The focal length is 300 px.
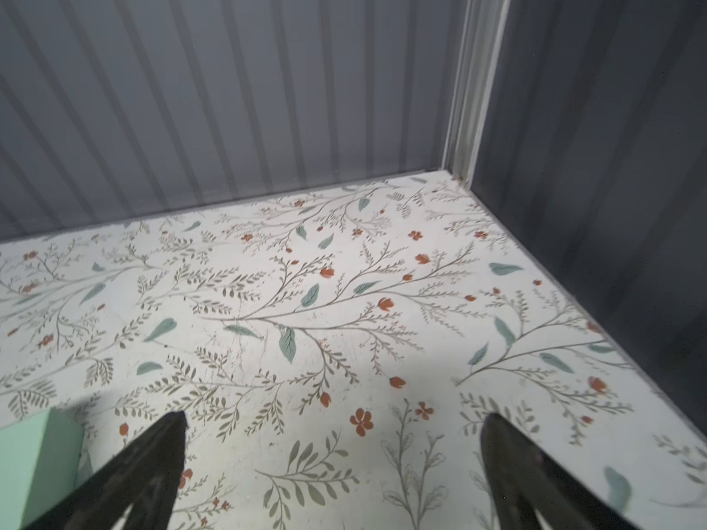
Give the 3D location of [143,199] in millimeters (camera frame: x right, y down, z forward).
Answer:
(-329, -95, 444)

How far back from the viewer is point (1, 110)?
339 millimetres

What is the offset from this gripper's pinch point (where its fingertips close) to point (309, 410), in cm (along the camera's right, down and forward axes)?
(-2.9, 5.3, 12.7)

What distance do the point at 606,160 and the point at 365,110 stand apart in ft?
0.94

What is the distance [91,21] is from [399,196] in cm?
41.1

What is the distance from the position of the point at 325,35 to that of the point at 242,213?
240 mm

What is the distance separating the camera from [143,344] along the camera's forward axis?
0.27 meters

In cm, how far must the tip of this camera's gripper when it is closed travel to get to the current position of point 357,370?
15.3

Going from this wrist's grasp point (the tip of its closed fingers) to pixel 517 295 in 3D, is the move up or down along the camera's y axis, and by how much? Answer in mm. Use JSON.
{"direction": "up", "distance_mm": 22}

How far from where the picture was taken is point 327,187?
478 mm

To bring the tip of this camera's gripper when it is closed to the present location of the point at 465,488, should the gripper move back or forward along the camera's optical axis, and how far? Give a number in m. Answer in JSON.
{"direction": "forward", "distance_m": 0.093}

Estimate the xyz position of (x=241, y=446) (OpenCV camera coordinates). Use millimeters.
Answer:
(-79, 120, 207)

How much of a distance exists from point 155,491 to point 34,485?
0.547ft

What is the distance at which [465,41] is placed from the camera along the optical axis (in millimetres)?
399

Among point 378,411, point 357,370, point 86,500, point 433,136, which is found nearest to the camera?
point 86,500

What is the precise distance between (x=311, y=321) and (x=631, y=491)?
9.29 inches

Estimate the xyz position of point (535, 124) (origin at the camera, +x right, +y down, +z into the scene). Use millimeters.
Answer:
(215, -156, 363)

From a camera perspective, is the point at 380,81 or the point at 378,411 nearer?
the point at 378,411

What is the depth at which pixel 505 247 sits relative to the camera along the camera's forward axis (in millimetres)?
343

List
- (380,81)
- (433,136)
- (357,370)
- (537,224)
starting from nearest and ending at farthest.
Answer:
1. (357,370)
2. (537,224)
3. (380,81)
4. (433,136)

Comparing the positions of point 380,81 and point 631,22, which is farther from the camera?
point 380,81

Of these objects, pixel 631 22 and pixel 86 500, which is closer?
pixel 86 500

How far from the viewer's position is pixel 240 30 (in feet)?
1.12

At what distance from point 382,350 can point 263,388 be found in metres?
0.10

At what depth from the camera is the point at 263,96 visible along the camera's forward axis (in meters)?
0.39

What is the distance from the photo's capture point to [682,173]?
0.24 m

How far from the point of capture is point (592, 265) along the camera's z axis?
31.9 centimetres
